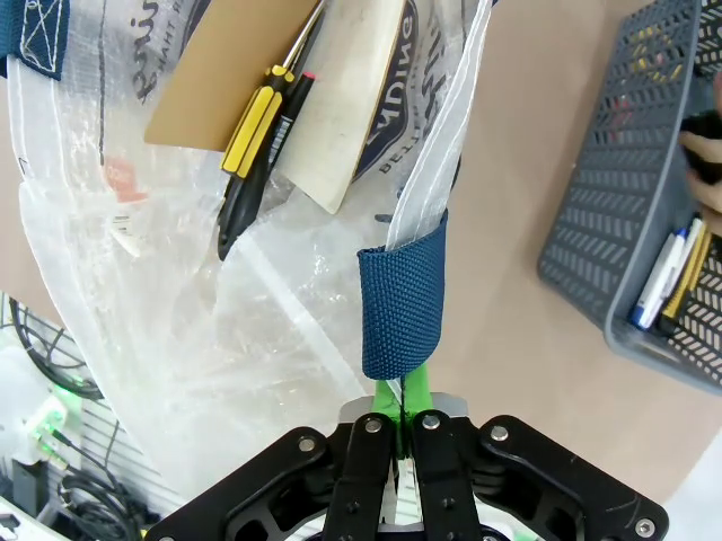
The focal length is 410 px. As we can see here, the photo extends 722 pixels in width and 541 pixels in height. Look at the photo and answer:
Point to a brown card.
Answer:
(220,85)

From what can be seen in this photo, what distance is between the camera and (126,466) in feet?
1.93

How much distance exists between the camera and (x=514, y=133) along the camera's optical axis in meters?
0.32

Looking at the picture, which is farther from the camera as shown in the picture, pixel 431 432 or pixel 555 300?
pixel 555 300

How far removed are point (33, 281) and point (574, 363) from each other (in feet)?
1.74

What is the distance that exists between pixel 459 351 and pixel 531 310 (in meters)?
0.07

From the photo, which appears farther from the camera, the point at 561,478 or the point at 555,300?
the point at 555,300

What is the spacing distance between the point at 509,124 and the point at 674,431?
412 millimetres

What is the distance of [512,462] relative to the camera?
8.7 centimetres

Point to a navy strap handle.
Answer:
[403, 298]

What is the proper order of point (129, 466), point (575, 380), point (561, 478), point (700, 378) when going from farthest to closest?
point (129, 466), point (575, 380), point (700, 378), point (561, 478)

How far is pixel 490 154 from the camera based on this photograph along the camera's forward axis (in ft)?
1.04

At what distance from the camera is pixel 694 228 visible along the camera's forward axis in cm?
31.1

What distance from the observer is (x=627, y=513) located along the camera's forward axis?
0.209 ft

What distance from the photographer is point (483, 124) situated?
0.31 m

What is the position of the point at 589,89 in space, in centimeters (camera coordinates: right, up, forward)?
(20.5, 17.3, 31.1)

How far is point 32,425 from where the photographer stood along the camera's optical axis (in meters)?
0.39

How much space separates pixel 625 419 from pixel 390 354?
390 millimetres

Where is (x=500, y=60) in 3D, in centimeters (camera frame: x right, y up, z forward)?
(11.5, 18.6, 30.5)
